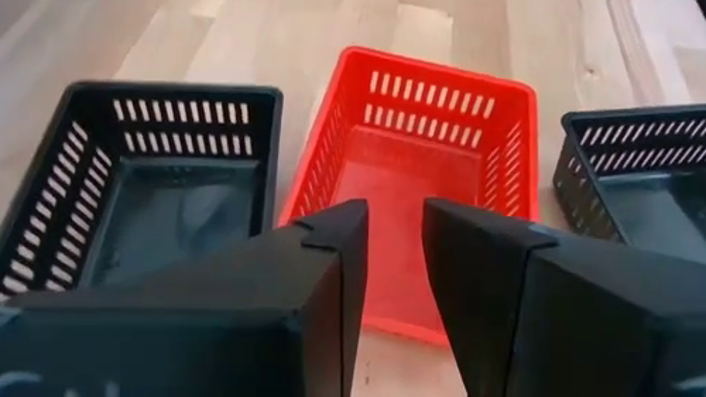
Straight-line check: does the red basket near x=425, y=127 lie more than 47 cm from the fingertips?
Nope.
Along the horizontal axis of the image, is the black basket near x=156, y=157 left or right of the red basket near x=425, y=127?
Left.
